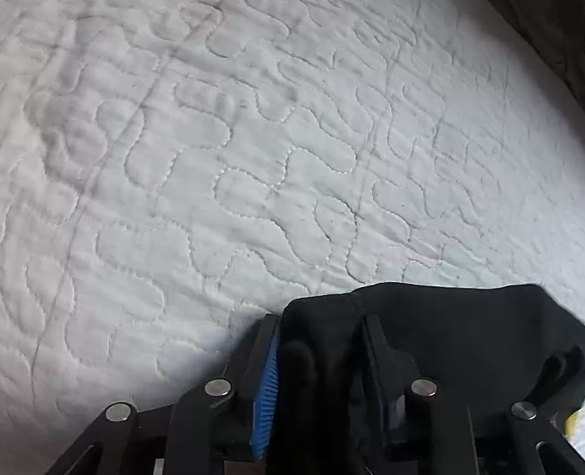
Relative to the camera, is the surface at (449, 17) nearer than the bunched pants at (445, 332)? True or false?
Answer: false
